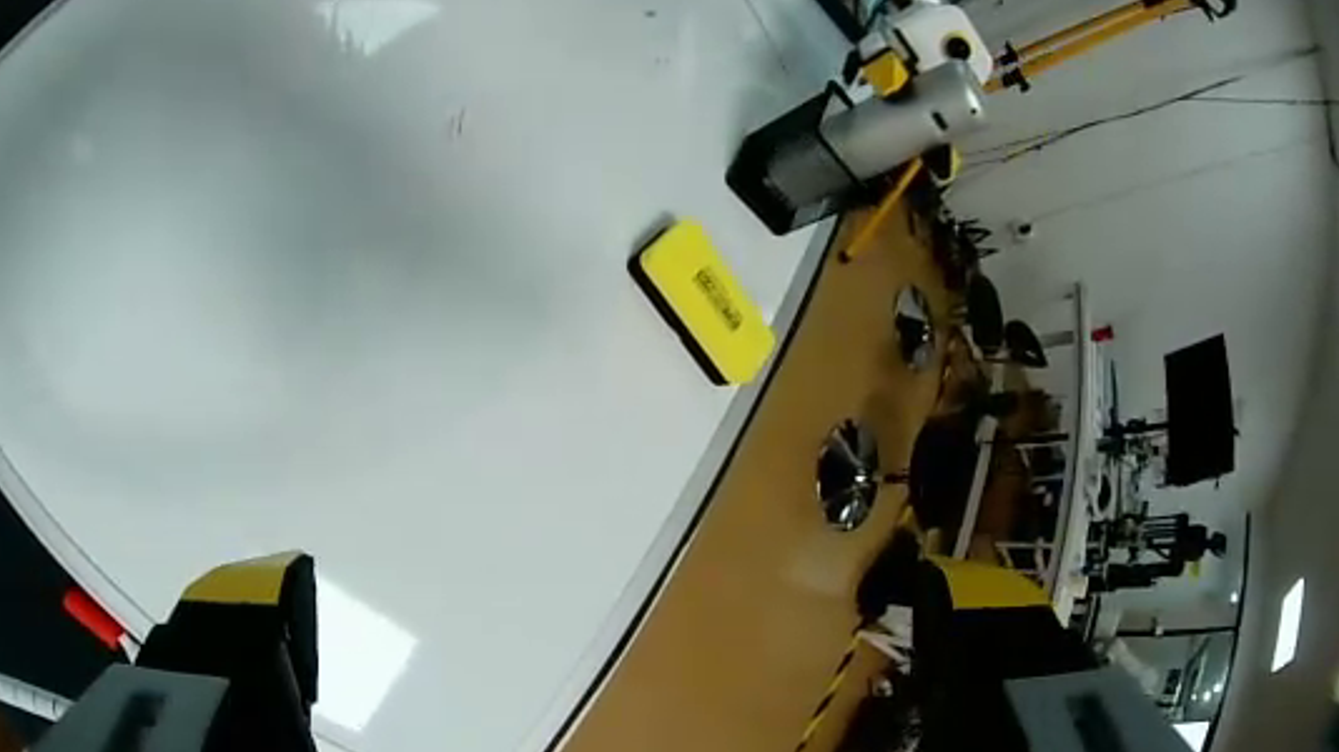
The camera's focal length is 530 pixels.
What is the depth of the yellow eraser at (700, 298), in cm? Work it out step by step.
True size: about 11.0 cm
Edges: (658, 238), (755, 375)
Apparent size = sqrt((755 - 658)^2 + (375 - 238)^2) = 168 px
Depth = focal length * true size / apparent size = 530 * 11.0 / 168 = 34.7 cm
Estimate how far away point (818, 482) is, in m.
1.548
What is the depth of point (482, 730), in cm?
23.6
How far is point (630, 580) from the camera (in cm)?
30.3
